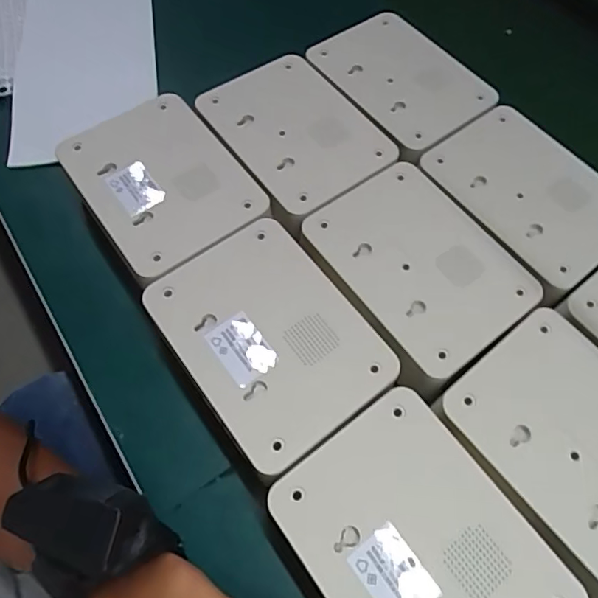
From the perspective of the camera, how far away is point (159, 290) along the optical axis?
31.2 cm

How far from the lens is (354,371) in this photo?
294 mm

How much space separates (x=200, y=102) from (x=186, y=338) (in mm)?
193

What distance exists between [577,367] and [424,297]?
98 millimetres

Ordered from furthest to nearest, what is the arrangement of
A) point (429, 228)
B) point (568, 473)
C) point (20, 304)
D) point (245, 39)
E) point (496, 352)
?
point (20, 304)
point (245, 39)
point (429, 228)
point (496, 352)
point (568, 473)

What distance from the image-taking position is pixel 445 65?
0.39m

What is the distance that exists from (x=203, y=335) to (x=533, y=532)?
20.8 cm

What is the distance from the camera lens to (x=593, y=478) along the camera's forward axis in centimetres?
26.8

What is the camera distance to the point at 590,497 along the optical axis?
26.5cm

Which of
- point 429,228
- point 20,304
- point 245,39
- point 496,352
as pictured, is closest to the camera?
point 496,352

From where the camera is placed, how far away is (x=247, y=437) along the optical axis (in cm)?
27.8

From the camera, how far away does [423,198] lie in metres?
0.34

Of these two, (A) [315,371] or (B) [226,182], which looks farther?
(B) [226,182]

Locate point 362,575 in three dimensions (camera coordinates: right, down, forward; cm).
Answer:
(3.1, 13.5, 25.1)

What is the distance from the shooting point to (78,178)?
34.9cm

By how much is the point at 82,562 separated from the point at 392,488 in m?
0.15

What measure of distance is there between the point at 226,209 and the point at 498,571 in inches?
10.28

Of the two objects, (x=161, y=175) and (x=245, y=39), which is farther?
(x=245, y=39)

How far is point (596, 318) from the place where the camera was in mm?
307

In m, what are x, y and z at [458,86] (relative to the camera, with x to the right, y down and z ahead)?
(0.127, -0.170, 0.386)

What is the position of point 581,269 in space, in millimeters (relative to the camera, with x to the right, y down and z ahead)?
(187, -20, 322)

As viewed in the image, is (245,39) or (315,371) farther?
(245,39)

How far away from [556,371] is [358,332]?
4.68 inches
